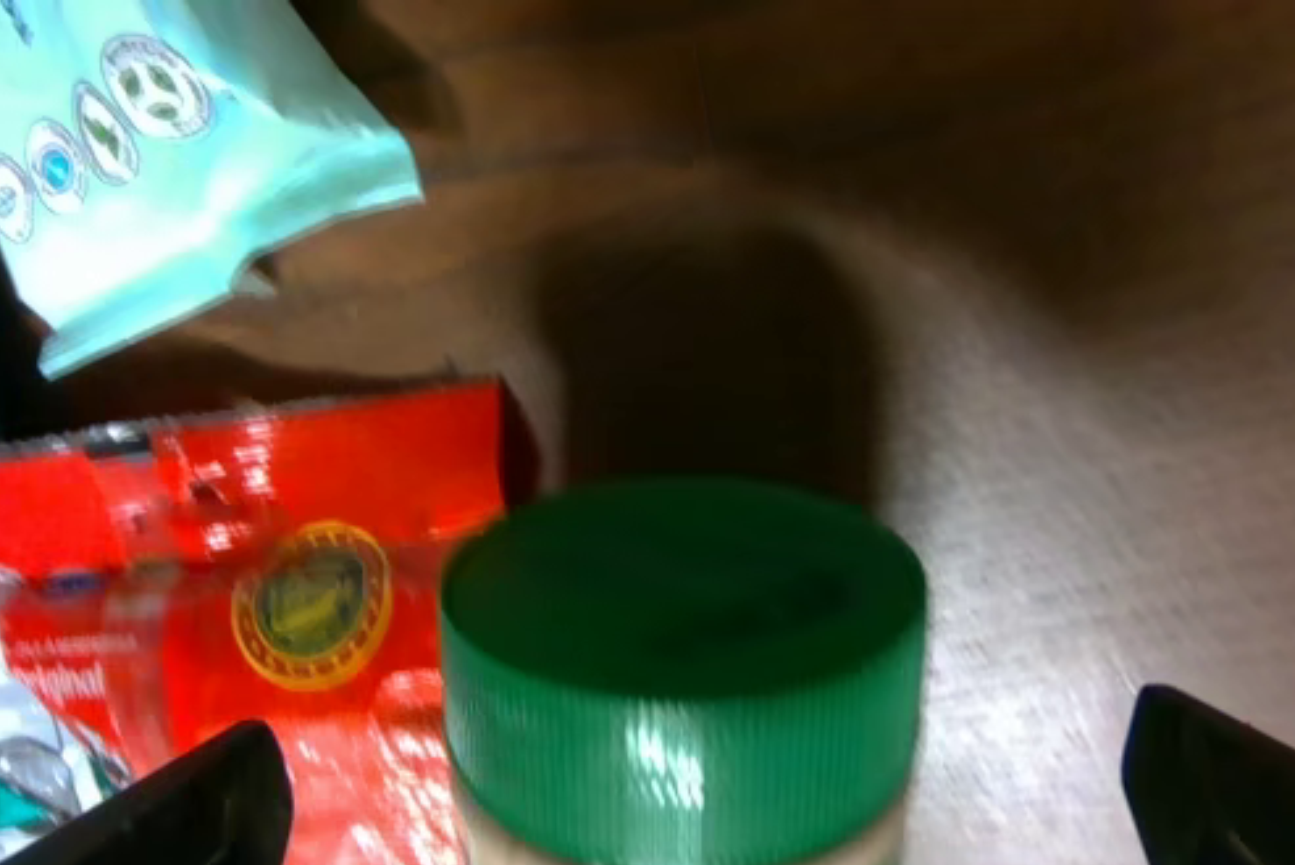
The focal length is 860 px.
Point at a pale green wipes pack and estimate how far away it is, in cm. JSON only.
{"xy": [143, 132], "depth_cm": 11.7}
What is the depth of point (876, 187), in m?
0.127
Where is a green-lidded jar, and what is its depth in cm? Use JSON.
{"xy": [681, 655], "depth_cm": 9.4}
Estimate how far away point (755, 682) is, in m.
0.091
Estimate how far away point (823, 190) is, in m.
0.129
